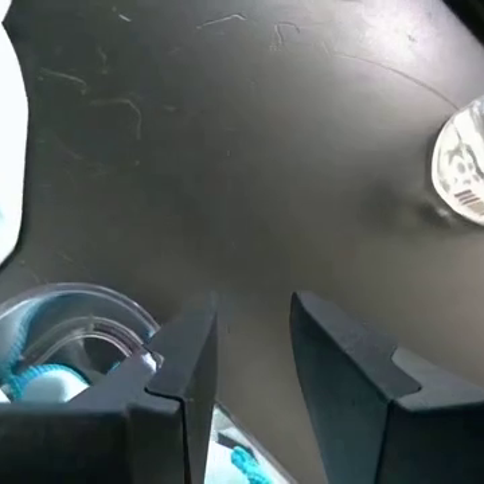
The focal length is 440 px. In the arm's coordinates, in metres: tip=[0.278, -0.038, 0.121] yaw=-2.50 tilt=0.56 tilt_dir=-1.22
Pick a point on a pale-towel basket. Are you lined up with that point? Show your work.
Pale-towel basket: at (71, 316)
Where the gripper would land: (198, 316)
Offset right in the image ~ -0.065 m
Offset up in the image ~ 0.000 m
Image right, in the arm's axes = (cos(yaw), sin(yaw)) = (cos(-2.50), sin(-2.50)) = (-0.801, -0.598)
Image up, in the arm's axes = (-sin(yaw), cos(yaw)) = (0.598, -0.801)
Move = offset right * image right + offset up * image up = -0.065 * (-0.801, -0.598) + 0.000 * (0.598, -0.801) = (0.052, 0.039) m
New position = tip + move = (0.278, -0.038) + (0.052, 0.039) = (0.330, 0.001) m
Distance to move = sqrt(0.052**2 + 0.039**2) = 0.065 m
Lined up (within 0.02 m)? 0.065 >= 0.02, so no
